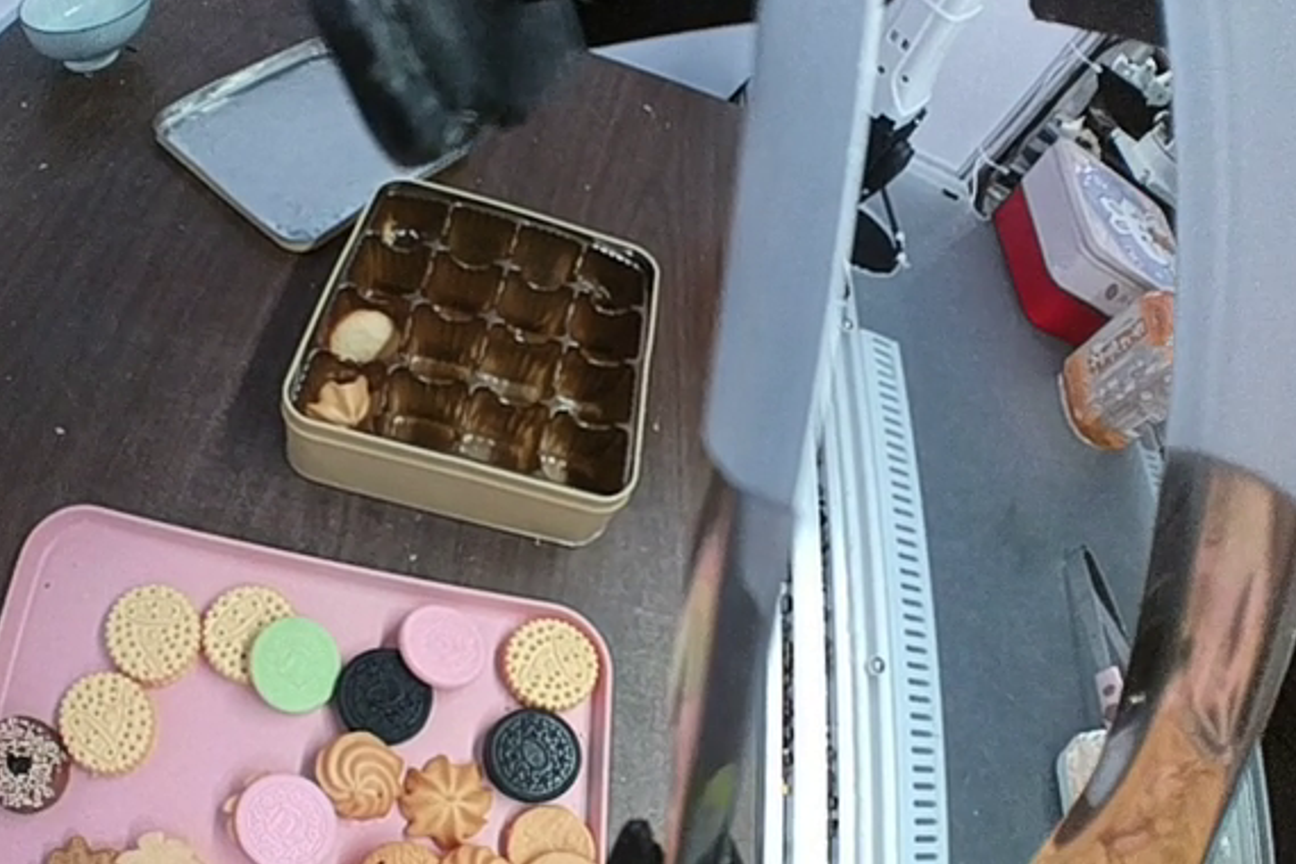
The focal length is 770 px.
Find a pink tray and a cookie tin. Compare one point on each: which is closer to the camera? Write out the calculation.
Pink tray: at (87, 555), depth ~ 30.2 cm
Cookie tin: at (501, 419), depth ~ 38.9 cm
Comparison: 30.2 < 38.9
Closer: pink tray
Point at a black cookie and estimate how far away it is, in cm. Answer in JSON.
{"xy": [533, 749], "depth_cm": 33.9}
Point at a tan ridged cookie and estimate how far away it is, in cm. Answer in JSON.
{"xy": [108, 715], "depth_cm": 26.7}
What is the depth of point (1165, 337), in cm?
55.3
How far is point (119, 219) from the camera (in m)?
0.39
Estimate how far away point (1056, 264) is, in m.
0.67
